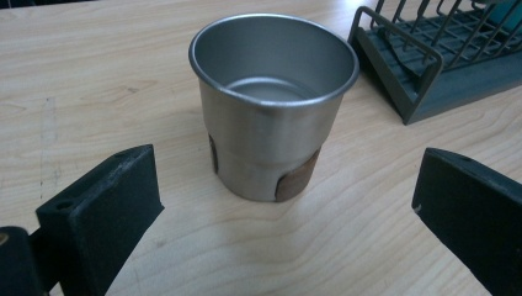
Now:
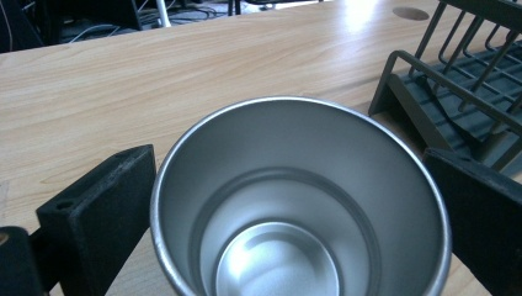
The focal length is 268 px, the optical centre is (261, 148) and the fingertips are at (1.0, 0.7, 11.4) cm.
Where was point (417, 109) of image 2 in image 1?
[377, 54]
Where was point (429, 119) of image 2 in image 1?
[384, 61]
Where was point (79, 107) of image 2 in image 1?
[104, 50]
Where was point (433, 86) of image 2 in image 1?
[388, 36]
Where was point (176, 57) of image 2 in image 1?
[183, 17]
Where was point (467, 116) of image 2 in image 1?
[410, 57]
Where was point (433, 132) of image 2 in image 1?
[387, 71]
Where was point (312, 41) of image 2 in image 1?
[304, 9]
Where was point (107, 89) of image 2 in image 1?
[125, 38]
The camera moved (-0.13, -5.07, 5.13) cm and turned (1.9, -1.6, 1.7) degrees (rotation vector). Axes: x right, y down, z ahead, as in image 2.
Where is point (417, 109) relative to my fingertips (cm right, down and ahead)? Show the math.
Same point in image 1: (377, 54)
Lens distortion: small
Without the rotation = (377, 54) rotated by (-1.9, 1.6, -1.7) degrees = (382, 59)
Shift in y = 59 - 109 = -50 px
Pixels from centre = 59 - 148 = -89 px
Depth = (focal length * move down - pixels from centre * move ahead) / shift = (268 * (-5.07) - (-89) * 5.13) / (-50) = (-1358.76 - (-456.57)) / (-50) = -902.19 / (-50) = 18.0 cm
Right of the camera: about 10.6 cm
Down from the camera: about -2.7 cm
Offset = (right, down, depth) - fingertips = (10.6, -2.7, 18.0) - (1.0, 0.7, 11.4) = (9.6, -3.4, 6.6) cm
Between the fingers? no
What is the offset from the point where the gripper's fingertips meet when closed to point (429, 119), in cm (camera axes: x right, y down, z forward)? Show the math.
Same point in image 1: (384, 61)
Lens distortion: small
Without the rotation = (384, 61) rotated by (-1.9, 1.6, -1.7) degrees = (389, 66)
Shift in y = 66 - 119 = -53 px
Pixels from centre = 66 - 148 = -82 px
Depth = (focal length * move down - pixels from centre * move ahead) / shift = (268 * (-5.07) - (-82) * 5.13) / (-53) = (-1358.76 - (-420.66)) / (-53) = -938.1 / (-53) = 17.7 cm
Right of the camera = (x - centre x) * depth / focal length = (429 - 261) * 17.7 / 268 = 11.1 cm
Down from the camera = (y - centre y) * depth / focal length = (119 - 148) * 17.7 / 268 = -1.9 cm
Offset = (right, down, depth) - fingertips = (11.1, -1.9, 17.7) - (1.0, 0.7, 11.4) = (10.1, -2.6, 6.3) cm
Between the fingers? no
